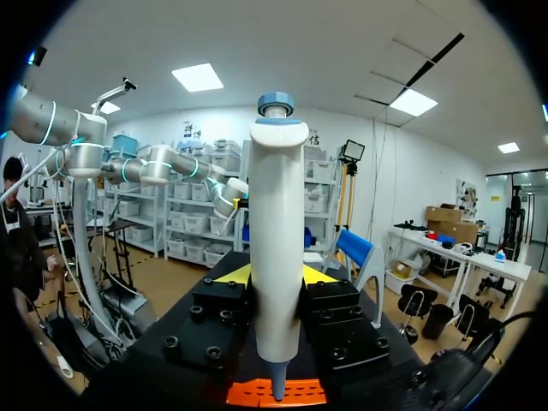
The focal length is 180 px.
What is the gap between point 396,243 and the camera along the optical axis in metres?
2.595

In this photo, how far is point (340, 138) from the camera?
2.685 m

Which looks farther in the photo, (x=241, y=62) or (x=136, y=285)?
(x=241, y=62)

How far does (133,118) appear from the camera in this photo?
9.316 feet

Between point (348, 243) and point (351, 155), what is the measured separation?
163.1 cm

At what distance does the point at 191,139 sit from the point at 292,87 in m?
1.893

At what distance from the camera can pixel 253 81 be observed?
81.10 inches

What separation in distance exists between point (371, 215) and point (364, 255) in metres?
2.582

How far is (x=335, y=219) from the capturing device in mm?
2139

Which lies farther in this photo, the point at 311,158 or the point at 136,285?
the point at 311,158

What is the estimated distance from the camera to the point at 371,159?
2.660 m

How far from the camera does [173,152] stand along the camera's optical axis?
2.361 ft

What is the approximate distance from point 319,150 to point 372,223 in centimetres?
145.6

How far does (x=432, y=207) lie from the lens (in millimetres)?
2359

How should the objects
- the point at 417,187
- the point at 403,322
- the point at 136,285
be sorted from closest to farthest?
1. the point at 403,322
2. the point at 136,285
3. the point at 417,187

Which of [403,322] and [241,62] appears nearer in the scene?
[403,322]

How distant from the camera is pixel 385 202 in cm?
265.8

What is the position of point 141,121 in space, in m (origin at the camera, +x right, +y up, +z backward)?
(-2.976, 1.731, -2.835)

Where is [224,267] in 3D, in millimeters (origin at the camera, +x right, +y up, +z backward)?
(-262, -333, -825)

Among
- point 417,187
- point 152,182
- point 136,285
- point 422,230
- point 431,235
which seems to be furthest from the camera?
point 417,187

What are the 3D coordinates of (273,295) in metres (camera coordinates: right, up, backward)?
(-0.002, -0.043, -0.073)

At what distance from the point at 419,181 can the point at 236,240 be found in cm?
335.4

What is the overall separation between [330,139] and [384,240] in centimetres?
191.7
